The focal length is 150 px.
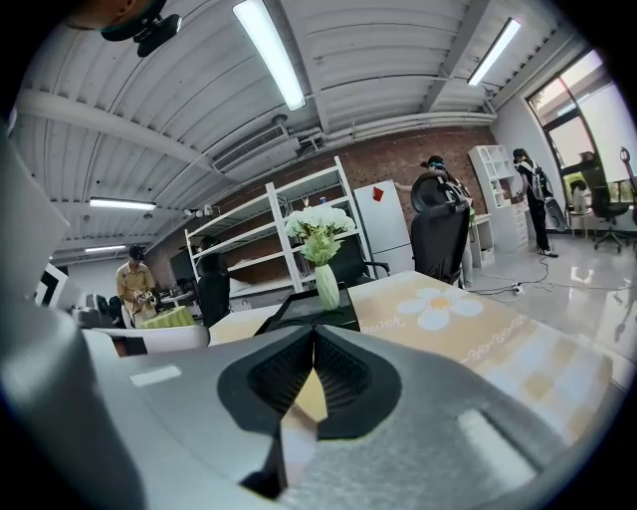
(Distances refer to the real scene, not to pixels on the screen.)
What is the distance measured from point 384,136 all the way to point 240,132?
7.823 feet

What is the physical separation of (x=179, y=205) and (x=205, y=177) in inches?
52.57

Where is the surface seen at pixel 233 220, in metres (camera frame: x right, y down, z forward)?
(-1.494, -0.564, 2.498)

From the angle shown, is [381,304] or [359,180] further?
[359,180]

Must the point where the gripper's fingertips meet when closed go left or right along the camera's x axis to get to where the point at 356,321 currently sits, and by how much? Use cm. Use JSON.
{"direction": "right", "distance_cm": 8.0}

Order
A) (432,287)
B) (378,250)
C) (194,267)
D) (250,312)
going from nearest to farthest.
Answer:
(432,287) < (250,312) < (378,250) < (194,267)

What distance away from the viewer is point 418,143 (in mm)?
2039

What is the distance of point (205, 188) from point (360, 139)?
3.299 meters

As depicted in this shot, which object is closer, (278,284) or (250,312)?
(250,312)

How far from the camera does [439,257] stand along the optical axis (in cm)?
62.0

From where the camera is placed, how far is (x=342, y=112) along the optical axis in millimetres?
1854

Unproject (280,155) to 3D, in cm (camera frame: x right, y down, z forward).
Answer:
(-59.1, -158.1, 220.5)

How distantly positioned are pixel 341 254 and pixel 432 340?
1.420 metres

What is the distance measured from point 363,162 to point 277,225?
1796mm

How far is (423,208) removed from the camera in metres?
0.547

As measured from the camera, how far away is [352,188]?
2359 mm

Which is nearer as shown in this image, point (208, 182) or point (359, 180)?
point (359, 180)

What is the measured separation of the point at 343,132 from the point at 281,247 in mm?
2154

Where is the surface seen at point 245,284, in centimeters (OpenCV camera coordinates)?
(-124.5, 57.4, 248.1)

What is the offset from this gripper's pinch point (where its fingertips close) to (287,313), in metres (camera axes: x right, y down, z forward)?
(-0.085, 0.142, 0.347)

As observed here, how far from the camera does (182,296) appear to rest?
9.580ft

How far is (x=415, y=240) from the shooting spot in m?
0.520

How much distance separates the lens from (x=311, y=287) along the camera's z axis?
2.481m

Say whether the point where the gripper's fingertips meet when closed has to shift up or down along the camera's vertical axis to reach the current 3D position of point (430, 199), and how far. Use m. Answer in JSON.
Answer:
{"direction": "up", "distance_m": 0.289}

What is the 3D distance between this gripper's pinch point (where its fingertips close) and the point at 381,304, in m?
0.321

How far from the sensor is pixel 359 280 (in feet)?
3.428

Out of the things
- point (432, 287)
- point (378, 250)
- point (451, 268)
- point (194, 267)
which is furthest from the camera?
point (194, 267)
